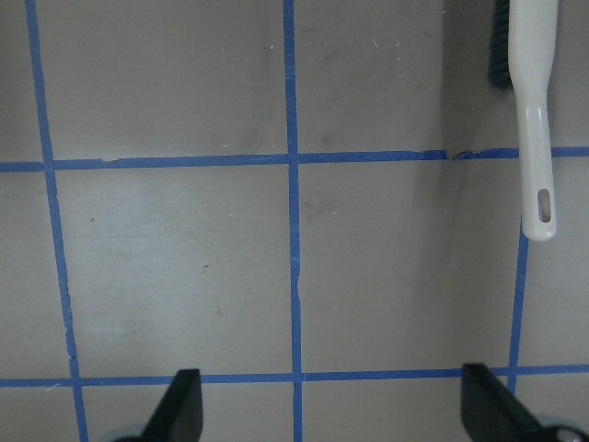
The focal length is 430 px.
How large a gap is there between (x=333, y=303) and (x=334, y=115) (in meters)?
0.196

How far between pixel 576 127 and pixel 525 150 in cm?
10.9

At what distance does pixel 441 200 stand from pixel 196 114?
26.0 cm

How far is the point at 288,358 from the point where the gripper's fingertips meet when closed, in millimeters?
326

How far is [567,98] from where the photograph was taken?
416 mm

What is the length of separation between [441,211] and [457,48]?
0.158m

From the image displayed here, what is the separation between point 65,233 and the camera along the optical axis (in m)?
0.442

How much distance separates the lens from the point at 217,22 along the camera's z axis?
1.316ft

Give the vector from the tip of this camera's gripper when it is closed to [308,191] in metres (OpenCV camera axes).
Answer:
(0.001, -0.089, 0.274)

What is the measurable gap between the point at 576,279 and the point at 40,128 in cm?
57.3

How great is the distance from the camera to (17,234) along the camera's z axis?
44.2cm

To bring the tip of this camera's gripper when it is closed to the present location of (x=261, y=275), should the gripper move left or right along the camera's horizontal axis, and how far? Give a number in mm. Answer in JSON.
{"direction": "left", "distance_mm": 48}

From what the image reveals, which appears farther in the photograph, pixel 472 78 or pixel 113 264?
pixel 113 264

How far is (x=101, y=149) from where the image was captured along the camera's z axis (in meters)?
0.425

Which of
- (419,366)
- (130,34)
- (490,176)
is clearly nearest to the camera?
(130,34)

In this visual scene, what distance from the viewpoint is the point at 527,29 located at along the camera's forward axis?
1.163 ft

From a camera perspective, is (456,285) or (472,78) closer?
(472,78)

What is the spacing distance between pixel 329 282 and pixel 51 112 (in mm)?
327

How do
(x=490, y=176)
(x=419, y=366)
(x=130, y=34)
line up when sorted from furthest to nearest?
(x=419, y=366), (x=490, y=176), (x=130, y=34)

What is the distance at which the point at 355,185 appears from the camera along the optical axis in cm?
43.3

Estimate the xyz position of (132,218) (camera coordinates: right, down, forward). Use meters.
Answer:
(-0.167, -0.004, 0.439)

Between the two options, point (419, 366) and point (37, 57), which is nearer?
point (37, 57)

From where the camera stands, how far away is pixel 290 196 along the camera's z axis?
1.427ft

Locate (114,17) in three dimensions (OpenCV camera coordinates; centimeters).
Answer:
(-17.0, -19.2, 40.0)

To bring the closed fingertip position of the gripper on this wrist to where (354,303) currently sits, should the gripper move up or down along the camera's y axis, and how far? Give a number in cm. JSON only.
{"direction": "down", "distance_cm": 2.9}

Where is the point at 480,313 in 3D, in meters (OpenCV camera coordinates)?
(0.200, 0.098, 0.462)

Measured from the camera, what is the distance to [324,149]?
1.397ft
